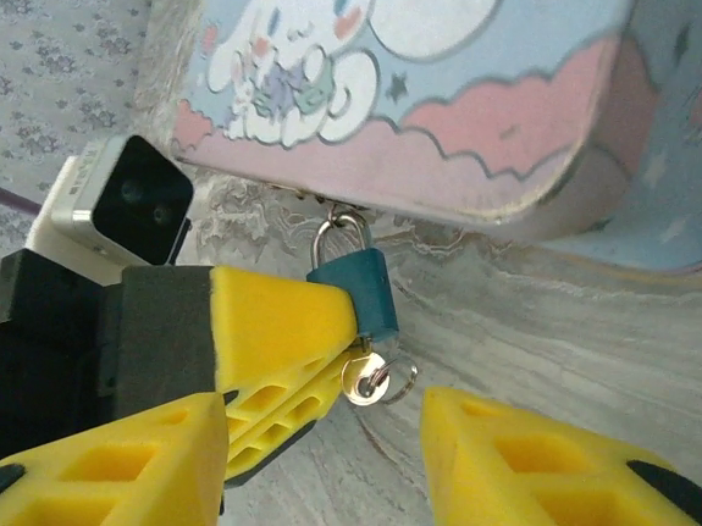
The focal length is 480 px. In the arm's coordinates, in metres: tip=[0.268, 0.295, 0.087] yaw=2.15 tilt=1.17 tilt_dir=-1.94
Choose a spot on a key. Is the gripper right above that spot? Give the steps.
Key: at (369, 383)
Spot straight below the gripper: (324, 414)
Offset right in the image ≈ -0.023 m (measured in the arm's xy plane; from this camera angle, the point appears right of the landing spot)
Offset up in the image ≈ 0.009 m
Image right, in the arm's axes = (cos(yaw), sin(yaw)) = (cos(2.15), sin(2.15)) = (-0.547, 0.837)
Image up, in the arm's axes = (-sin(yaw), cos(yaw)) = (-0.837, -0.547)
Move = offset right × image right + offset up × image up = -0.023 × (-0.547, 0.837) + 0.009 × (-0.837, -0.547) = (0.005, -0.024) m
New position = tip + move = (0.268, 0.295) + (0.005, -0.024) = (0.273, 0.271) m
Length of the move = √(0.005² + (-0.024)²) = 0.025 m
Lined up (within 0.02 m)? 0.025 ≥ 0.02, so no
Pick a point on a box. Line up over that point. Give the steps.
Box: at (415, 50)
Spot straight below the gripper: (324, 414)
Offset right in the image ≈ 0.036 m
Offset up in the image ≈ 0.061 m
Image right, in the arm's axes = (cos(yaw), sin(yaw)) = (cos(2.15), sin(2.15)) = (-0.547, 0.837)
Image up, in the arm's axes = (-sin(yaw), cos(yaw)) = (-0.837, -0.547)
Move = offset right × image right + offset up × image up = 0.036 × (-0.547, 0.837) + 0.061 × (-0.837, -0.547) = (-0.071, -0.003) m
New position = tip + move = (0.268, 0.295) + (-0.071, -0.003) = (0.197, 0.292) m
Length of the move = √((-0.071)² + (-0.003)²) = 0.071 m
Lined up before moving (within 0.02 m)? 0.071 ≥ 0.02, so no
